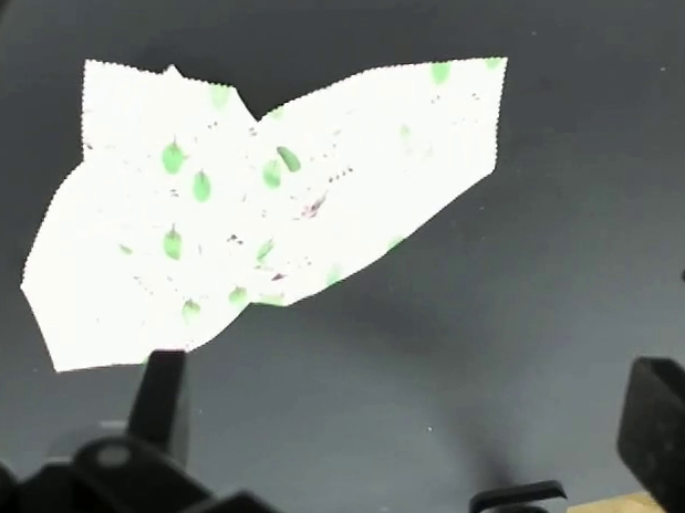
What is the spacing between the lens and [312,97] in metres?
0.430

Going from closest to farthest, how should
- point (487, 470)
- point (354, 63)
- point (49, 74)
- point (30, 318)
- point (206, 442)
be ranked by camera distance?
1. point (49, 74)
2. point (354, 63)
3. point (30, 318)
4. point (206, 442)
5. point (487, 470)

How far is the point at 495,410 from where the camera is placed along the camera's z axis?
0.600 m

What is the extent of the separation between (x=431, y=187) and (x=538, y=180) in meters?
0.068

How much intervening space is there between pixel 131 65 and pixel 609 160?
0.926ft

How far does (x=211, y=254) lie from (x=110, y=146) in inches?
3.43

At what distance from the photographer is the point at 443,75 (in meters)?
0.442

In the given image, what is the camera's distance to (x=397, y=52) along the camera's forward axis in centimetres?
42.9

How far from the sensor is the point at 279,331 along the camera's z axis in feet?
1.686

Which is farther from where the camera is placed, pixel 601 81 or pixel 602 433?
pixel 602 433

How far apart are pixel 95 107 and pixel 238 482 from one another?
30.5 centimetres

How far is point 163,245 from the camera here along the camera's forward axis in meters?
0.453

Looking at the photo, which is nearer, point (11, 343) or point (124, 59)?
point (124, 59)

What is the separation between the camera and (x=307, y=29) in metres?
0.411

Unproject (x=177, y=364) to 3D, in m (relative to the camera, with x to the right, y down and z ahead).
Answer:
(-0.029, 0.019, 0.142)

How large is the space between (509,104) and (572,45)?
43 millimetres

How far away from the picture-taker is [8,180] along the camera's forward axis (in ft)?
1.369

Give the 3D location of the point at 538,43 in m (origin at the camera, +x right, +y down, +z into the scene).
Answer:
(0.102, -0.112, 0.447)

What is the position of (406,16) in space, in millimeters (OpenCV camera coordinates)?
(31, -121, 420)

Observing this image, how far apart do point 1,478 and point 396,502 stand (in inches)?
22.16

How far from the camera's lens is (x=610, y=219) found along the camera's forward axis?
52.5 cm

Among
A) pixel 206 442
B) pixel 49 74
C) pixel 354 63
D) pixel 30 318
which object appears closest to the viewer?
pixel 49 74
